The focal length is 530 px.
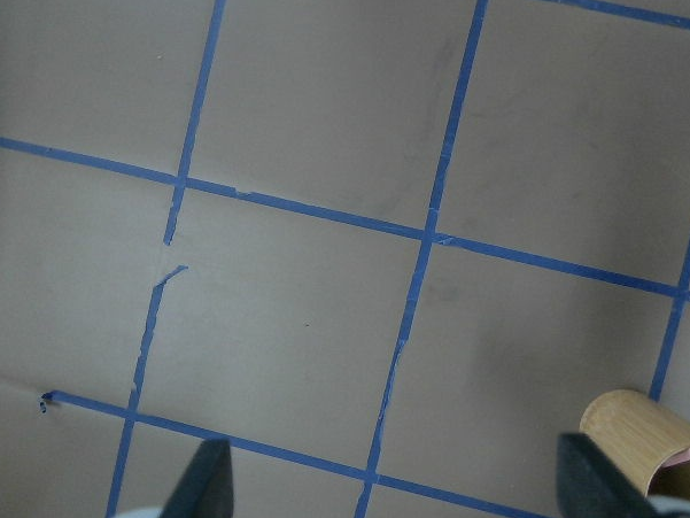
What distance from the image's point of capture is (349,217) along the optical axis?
1.663 ft

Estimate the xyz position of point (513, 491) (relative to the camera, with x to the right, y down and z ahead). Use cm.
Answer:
(16.0, 22.0, 50.6)

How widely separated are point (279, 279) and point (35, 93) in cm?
30.5

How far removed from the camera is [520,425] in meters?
0.502

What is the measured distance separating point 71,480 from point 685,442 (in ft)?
1.817

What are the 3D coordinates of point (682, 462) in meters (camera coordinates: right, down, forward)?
(0.275, 0.166, 0.431)

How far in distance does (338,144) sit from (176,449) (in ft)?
1.115

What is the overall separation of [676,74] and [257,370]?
0.475 m

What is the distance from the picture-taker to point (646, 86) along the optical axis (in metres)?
0.477

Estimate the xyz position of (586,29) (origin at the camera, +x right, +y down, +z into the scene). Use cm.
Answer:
(21.9, -20.8, 47.9)

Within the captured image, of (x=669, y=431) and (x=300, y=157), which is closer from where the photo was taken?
(x=669, y=431)

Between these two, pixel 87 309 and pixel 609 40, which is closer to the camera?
pixel 609 40

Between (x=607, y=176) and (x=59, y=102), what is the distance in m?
0.529

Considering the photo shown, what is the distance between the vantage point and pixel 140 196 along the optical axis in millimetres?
524

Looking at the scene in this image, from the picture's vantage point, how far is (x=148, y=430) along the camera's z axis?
0.535 m

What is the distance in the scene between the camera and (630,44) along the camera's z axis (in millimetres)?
476

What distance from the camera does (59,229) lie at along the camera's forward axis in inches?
20.98

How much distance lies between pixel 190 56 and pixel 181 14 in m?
0.041

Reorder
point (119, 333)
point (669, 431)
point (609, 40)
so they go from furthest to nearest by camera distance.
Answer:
1. point (119, 333)
2. point (609, 40)
3. point (669, 431)

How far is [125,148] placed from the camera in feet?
1.714

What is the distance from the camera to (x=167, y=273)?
52.5cm

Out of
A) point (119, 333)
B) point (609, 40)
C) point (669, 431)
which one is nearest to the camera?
point (669, 431)
